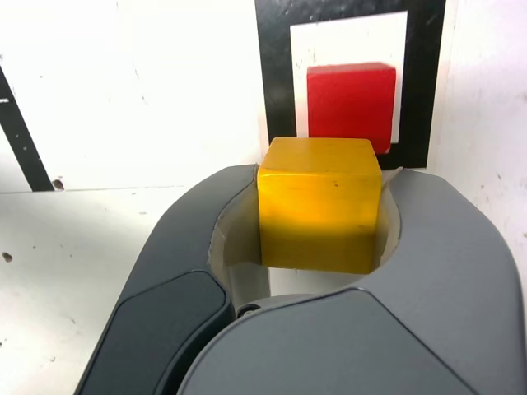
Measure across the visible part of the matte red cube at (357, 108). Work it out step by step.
Physical size ≈ 3.8 cm
Edge pixels: (308, 108), (393, 108)
Size in pixels = 393 - 308 = 85 px
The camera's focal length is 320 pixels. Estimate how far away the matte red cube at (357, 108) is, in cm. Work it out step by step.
Distance from the camera = focal length * physical size / size in pixels = 320 * 3.8 / 85 = 14.3 cm
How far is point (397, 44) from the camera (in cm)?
17.3
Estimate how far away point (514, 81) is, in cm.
17.3
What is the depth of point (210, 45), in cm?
18.5
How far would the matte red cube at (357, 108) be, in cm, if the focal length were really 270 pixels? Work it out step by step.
Distance from the camera = focal length * physical size / size in pixels = 270 * 3.8 / 85 = 12.1 cm
